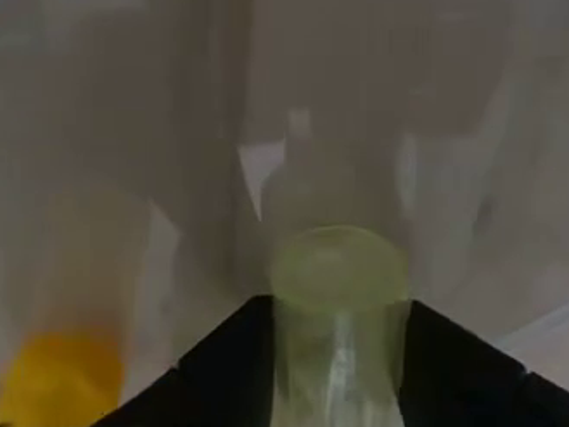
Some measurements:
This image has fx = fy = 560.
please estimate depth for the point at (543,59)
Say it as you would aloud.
ninety-six millimetres
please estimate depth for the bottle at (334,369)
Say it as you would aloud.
ninety-five millimetres
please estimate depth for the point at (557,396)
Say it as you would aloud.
sixty-six millimetres
